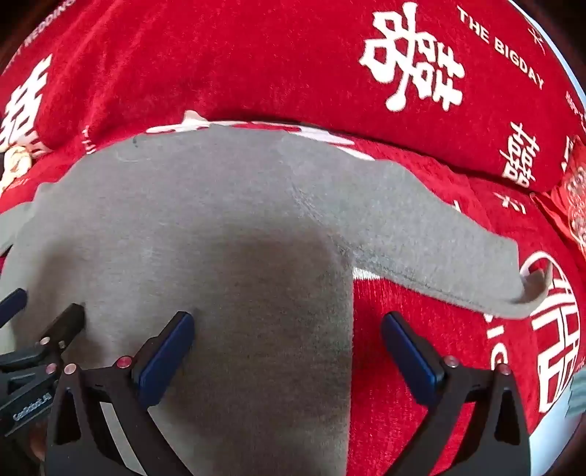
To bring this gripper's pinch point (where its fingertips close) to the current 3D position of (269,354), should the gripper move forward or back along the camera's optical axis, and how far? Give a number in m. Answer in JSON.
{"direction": "back", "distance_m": 0.021}

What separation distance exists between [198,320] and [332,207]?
4.98 inches

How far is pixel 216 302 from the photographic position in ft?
0.400

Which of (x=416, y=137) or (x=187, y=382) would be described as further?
(x=416, y=137)

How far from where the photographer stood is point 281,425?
0.290 feet

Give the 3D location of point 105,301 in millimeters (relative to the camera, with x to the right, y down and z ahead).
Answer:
(-122, 35, 112)

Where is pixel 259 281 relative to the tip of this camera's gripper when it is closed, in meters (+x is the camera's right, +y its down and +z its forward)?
(-0.017, -0.018, 0.003)

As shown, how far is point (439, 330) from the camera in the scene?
0.126 metres

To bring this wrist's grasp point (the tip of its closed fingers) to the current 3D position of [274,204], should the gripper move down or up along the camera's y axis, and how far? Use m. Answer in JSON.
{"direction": "up", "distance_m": 0.072}

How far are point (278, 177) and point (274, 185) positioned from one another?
1.2 centimetres

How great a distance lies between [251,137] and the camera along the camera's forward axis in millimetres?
239

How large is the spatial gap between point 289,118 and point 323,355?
300 millimetres

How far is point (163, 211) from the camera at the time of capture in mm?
163

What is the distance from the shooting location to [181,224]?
0.156 m

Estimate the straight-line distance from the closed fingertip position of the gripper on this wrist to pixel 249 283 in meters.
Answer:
0.029

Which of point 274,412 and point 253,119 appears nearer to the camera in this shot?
point 274,412

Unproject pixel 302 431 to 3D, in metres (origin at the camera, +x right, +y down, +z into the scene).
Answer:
(0.008, 0.092, 0.087)

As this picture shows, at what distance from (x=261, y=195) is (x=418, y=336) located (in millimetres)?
149

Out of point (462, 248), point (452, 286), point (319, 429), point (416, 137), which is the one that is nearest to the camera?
point (319, 429)

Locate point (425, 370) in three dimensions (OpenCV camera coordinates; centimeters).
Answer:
(5.1, 4.5, 6.3)

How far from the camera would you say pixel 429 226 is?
0.175 metres

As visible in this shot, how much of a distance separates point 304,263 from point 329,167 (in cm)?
11.6

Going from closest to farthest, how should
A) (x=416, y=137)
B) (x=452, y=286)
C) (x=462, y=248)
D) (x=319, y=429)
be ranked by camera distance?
1. (x=319, y=429)
2. (x=452, y=286)
3. (x=462, y=248)
4. (x=416, y=137)

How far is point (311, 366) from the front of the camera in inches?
4.17

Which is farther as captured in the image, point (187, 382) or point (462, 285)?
point (462, 285)

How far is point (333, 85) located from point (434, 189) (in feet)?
0.610

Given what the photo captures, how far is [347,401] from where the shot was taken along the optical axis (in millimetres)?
96
